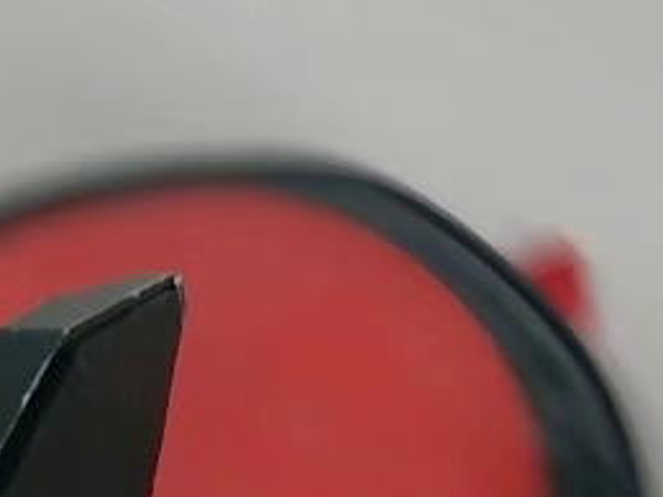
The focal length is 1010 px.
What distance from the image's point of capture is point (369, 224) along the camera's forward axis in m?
0.23

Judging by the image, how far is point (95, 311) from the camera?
0.273ft

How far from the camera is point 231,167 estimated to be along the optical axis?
241 millimetres

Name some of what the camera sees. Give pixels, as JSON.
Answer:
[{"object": "case", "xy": [334, 436]}]

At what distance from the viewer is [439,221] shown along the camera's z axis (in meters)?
0.23
